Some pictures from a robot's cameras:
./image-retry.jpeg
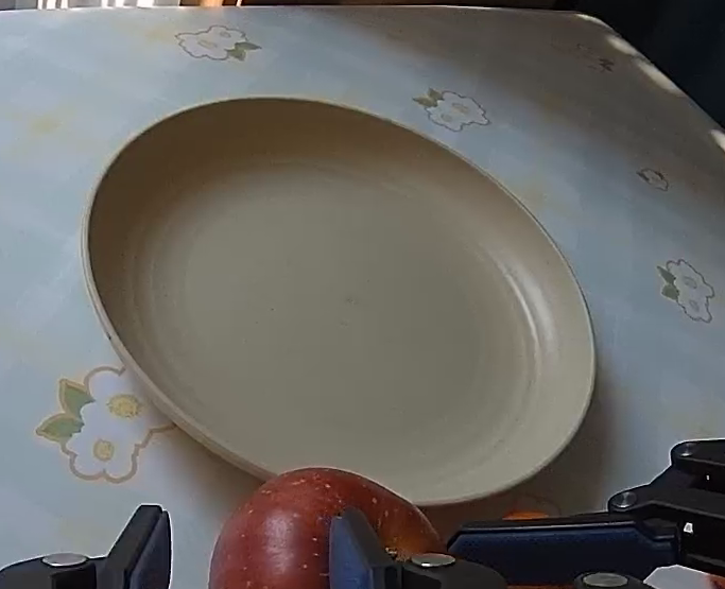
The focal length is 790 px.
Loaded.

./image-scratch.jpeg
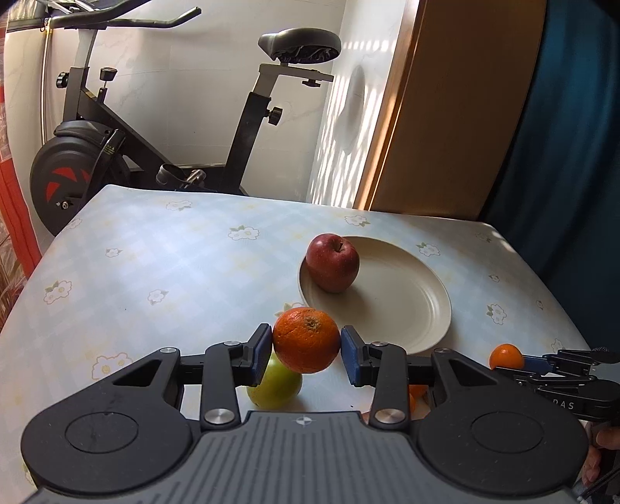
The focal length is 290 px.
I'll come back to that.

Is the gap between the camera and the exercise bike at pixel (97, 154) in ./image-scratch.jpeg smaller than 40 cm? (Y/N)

N.

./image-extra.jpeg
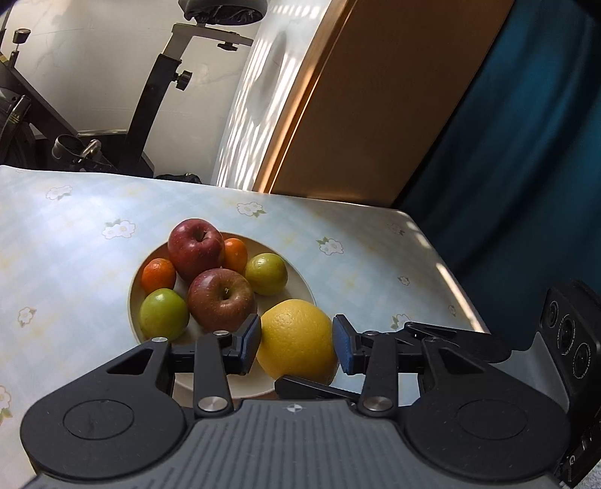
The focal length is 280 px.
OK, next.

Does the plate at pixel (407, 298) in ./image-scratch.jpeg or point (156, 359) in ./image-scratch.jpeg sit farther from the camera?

plate at pixel (407, 298) in ./image-scratch.jpeg

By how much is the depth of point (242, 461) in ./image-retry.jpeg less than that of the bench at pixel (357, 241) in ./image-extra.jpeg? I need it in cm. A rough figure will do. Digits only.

26

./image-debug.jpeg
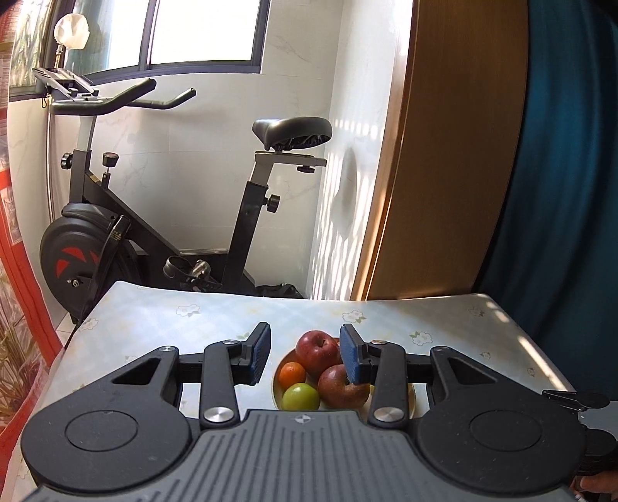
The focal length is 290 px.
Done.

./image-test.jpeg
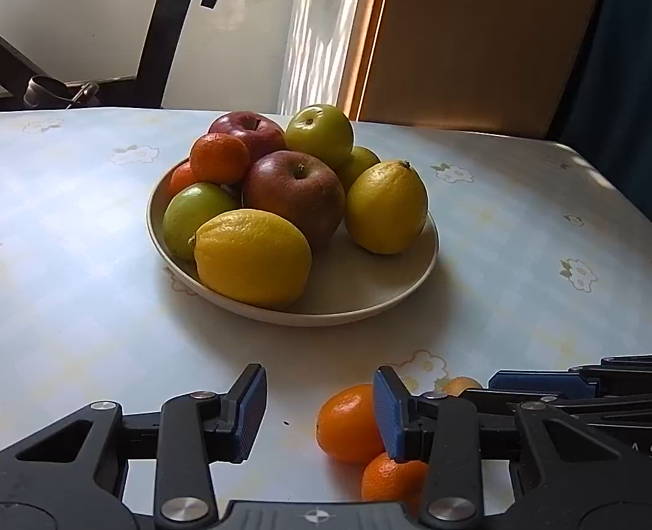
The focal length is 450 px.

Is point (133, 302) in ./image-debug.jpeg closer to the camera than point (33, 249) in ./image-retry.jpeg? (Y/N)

N.

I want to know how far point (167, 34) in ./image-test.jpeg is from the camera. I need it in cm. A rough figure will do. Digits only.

69

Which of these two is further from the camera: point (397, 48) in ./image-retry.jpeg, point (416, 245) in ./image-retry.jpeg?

point (397, 48) in ./image-retry.jpeg

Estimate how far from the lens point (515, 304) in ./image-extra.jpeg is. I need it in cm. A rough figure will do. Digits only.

44

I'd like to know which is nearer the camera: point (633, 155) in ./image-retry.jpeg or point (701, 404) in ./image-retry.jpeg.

point (701, 404) in ./image-retry.jpeg

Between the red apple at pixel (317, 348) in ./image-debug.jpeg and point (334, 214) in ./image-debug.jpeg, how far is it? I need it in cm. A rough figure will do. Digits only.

59

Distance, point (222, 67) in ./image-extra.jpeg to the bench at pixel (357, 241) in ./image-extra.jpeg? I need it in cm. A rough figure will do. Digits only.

78

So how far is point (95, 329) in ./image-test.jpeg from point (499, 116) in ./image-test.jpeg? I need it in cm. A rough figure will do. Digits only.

57

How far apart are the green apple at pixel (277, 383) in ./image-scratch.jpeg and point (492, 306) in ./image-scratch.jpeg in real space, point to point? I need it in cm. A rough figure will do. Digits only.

36

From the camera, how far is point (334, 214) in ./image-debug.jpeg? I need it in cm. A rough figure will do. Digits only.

90

